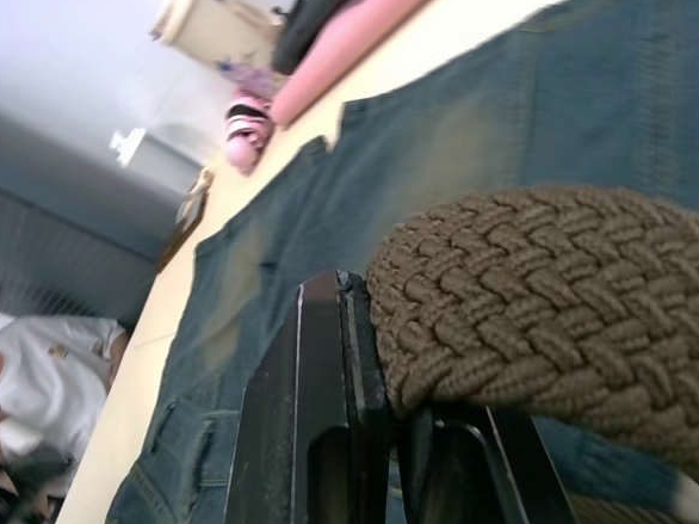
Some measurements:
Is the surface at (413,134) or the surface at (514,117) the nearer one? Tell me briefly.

The surface at (514,117) is nearer.

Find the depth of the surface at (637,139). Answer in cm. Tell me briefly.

Somewhere near 16.9 centimeters.

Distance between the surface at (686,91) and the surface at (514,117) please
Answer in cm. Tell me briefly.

That's roughly 8.1 centimeters.

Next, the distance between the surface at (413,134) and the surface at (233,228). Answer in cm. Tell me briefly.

About 34.5 centimeters apart.

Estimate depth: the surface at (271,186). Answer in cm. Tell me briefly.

The surface at (271,186) sits about 54.3 centimeters away.

